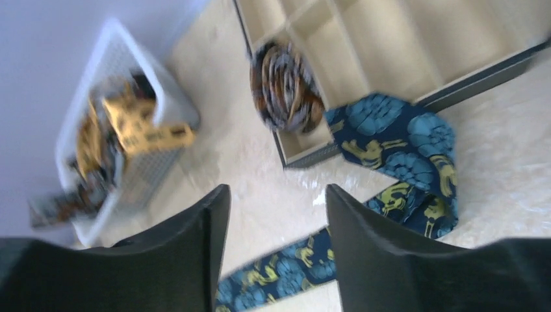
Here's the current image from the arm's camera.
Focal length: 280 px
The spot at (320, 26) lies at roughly 34 cm from the camera.
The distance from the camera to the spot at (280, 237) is 39 cm.
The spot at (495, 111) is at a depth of 26 cm.
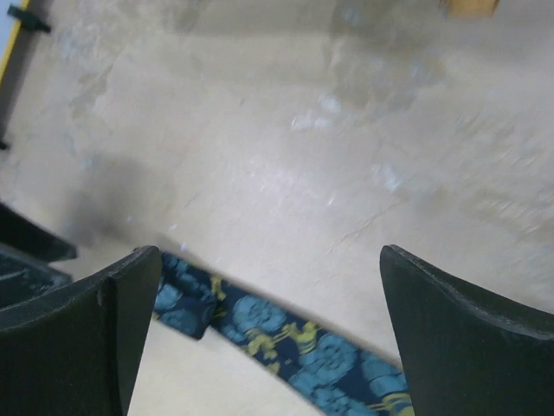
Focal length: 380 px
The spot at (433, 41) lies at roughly 26 cm from the camera.
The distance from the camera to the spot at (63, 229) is 40 cm.
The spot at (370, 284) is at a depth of 26 cm.
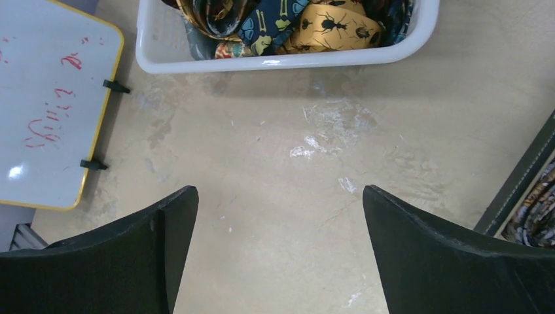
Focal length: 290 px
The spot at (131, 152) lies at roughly 51 cm from the camera.
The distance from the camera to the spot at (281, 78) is 39 cm.
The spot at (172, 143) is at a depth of 47 cm.
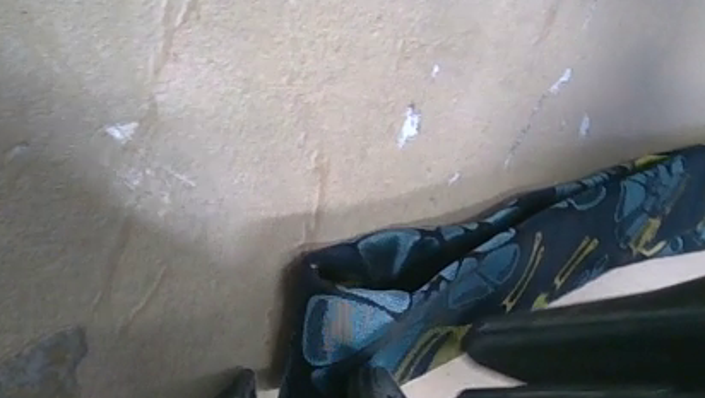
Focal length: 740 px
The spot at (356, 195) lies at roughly 15 cm from the camera.
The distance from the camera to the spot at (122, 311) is 12 cm.
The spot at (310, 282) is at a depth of 14 cm.
